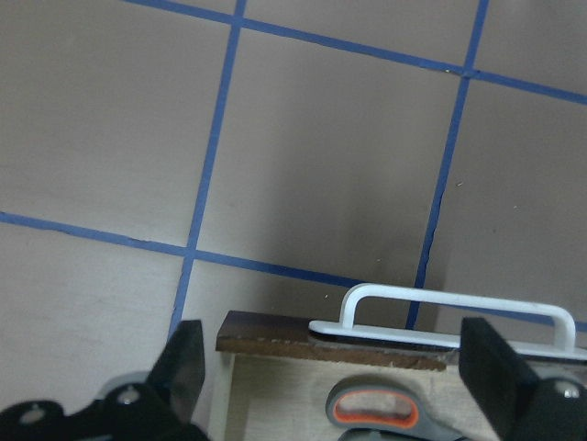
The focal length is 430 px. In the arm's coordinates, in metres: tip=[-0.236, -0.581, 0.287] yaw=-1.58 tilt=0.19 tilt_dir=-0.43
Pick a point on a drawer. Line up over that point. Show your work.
Drawer: pixel (276, 332)
Spot straight below the gripper: (297, 248)
Offset right in the picture ≈ -0.022 m
Offset up in the picture ≈ -0.034 m
Picture right, in the arm's axes = (cos(yaw), sin(yaw)) = (cos(-1.58), sin(-1.58)) = (-0.009, -1.000)
Picture up, in the arm's axes = (-sin(yaw), cos(yaw)) = (1.000, -0.009)
Move = offset right * picture right + offset up * picture up = -0.022 * (-0.009, -1.000) + (-0.034) * (1.000, -0.009) = (-0.034, 0.022) m
Goal = tip + move = (-0.236, -0.581) + (-0.034, 0.022) = (-0.270, -0.559) m
Distance to move = sqrt((-0.034)^2 + 0.022^2) = 0.040 m
Lined up before moving (within 0.02 m)? 0.040 >= 0.02, so no
